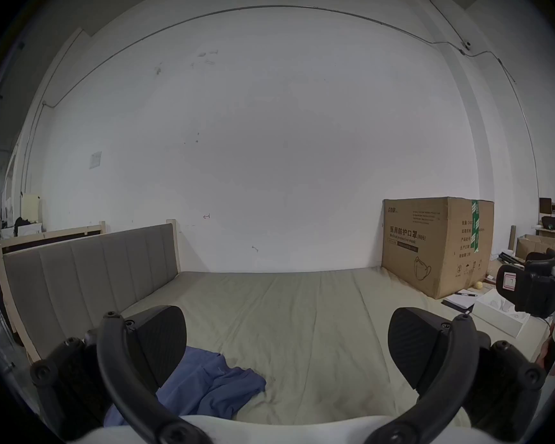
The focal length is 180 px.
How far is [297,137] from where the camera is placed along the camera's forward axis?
1137 millimetres

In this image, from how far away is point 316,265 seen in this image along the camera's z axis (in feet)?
3.936

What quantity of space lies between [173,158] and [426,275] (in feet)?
5.758

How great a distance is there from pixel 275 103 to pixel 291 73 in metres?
0.322

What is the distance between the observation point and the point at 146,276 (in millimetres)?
803

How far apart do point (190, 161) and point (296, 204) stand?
0.804 m

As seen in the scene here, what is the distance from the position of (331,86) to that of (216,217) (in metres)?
1.295

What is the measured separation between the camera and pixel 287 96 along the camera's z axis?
1112 mm

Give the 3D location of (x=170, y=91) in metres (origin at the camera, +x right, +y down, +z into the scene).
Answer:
(-0.932, -1.101, 1.112)

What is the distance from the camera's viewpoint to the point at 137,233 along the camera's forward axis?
77.9 cm

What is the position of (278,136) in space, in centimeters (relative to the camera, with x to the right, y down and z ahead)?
(-0.1, -57.3, 113.8)

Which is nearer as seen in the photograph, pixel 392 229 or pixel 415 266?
pixel 415 266

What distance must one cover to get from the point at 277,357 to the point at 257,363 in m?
0.063

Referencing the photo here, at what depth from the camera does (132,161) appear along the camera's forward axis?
1160mm

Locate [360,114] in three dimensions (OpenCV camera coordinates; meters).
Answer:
(0.603, -0.799, 1.107)

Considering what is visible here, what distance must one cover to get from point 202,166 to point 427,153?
1.779m

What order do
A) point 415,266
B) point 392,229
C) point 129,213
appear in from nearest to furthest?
point 415,266 → point 392,229 → point 129,213

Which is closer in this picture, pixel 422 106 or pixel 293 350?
pixel 293 350

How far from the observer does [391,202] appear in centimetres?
106.3

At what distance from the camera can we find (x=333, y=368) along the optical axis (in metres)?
0.370

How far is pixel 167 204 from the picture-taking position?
118.5cm

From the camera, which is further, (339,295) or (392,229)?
(392,229)

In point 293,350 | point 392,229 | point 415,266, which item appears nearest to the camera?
point 293,350
